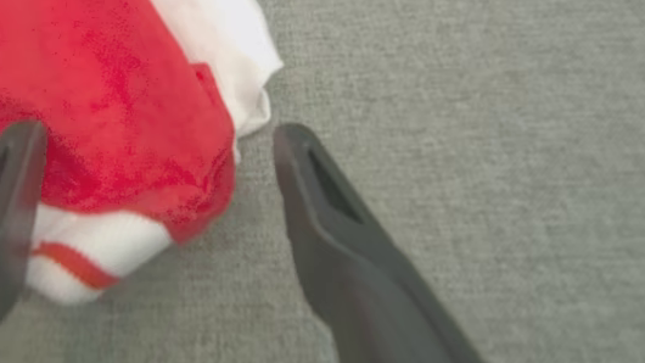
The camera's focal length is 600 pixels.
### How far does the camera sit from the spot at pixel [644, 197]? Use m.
Around 0.142 m.

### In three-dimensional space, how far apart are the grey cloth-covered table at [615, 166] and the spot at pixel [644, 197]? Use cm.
Somewhere around 0.8 cm.

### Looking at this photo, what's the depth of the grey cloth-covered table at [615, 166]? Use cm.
Somewhere near 14.5 cm.

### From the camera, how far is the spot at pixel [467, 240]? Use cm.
13.4 cm from the camera.

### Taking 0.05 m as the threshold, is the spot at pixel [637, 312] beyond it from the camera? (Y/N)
Y

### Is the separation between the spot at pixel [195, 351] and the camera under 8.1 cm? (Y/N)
N

